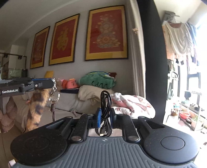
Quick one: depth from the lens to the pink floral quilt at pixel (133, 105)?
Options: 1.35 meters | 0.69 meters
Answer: 0.69 meters
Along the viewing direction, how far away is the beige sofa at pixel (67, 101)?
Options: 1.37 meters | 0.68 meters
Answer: 1.37 meters
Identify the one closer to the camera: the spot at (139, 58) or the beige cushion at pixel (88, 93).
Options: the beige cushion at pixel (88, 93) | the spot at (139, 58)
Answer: the spot at (139, 58)
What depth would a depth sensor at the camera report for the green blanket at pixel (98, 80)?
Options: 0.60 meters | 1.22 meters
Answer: 1.22 meters
